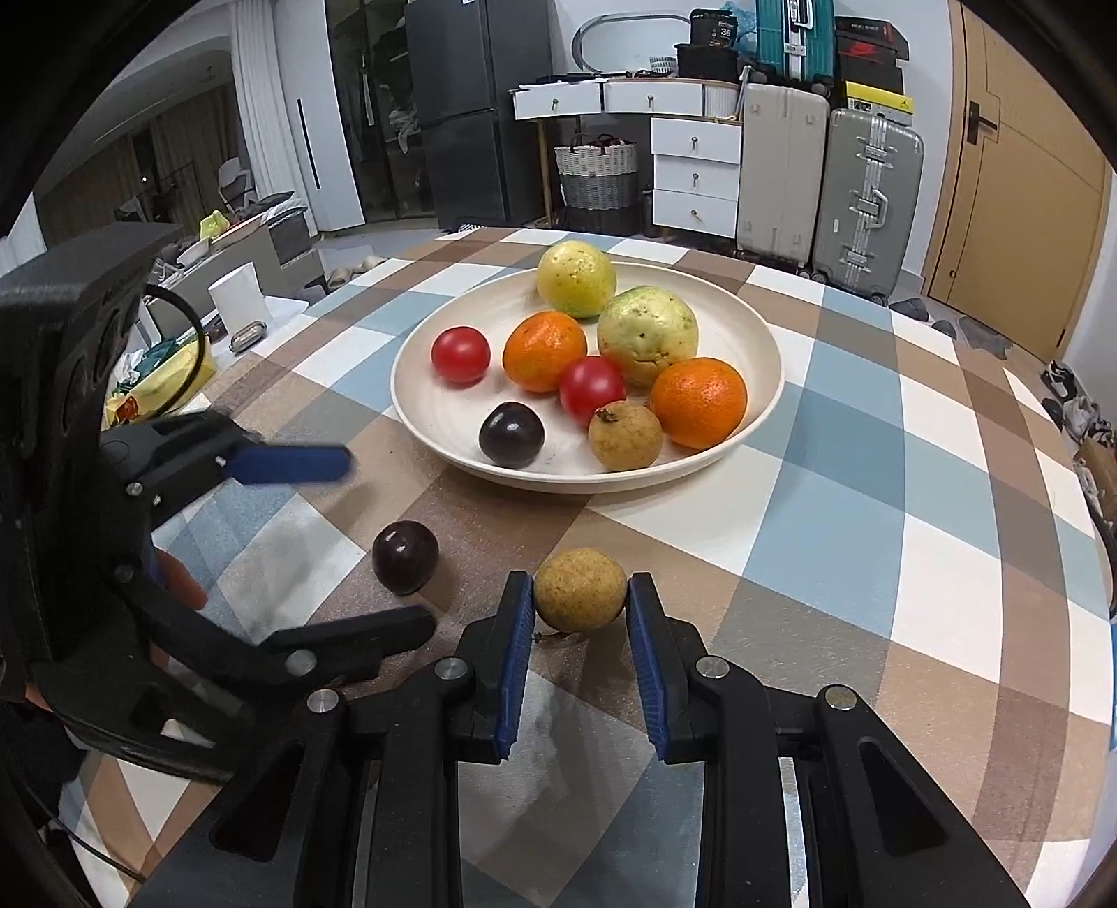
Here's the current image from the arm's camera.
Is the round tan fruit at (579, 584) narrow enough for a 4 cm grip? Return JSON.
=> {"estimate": true}
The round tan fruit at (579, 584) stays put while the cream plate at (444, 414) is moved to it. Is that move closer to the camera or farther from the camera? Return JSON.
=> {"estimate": "closer"}
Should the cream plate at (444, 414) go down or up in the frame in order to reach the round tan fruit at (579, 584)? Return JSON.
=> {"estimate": "down"}
